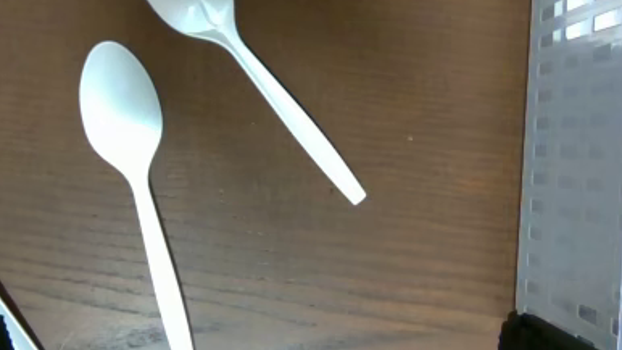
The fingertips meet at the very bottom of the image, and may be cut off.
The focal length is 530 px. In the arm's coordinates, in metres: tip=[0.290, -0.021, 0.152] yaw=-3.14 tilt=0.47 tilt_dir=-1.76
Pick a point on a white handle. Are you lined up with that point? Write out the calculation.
White handle: at (160, 263)
Where the gripper would land: (213, 227)
Gap right in the picture: about -0.026 m
Gap up in the picture: about -0.018 m
Picture right, in the arm's axes = (cos(yaw), sin(yaw)) = (cos(-3.14), sin(-3.14)) = (-1.000, -0.002)
Picture up, in the arm's axes = (-sin(yaw), cos(yaw)) = (0.002, -1.000)
Move = gap right * picture right + gap up * picture up = -0.026 * (-1.000, -0.002) + (-0.018) * (0.002, -1.000) = (0.026, 0.018) m
Goal = tip + move = (0.290, -0.021) + (0.026, 0.018) = (0.316, -0.003) m
Length of the move = sqrt(0.026^2 + 0.018^2) = 0.032 m
Lined up (within 0.02 m)? 0.032 >= 0.02, so no
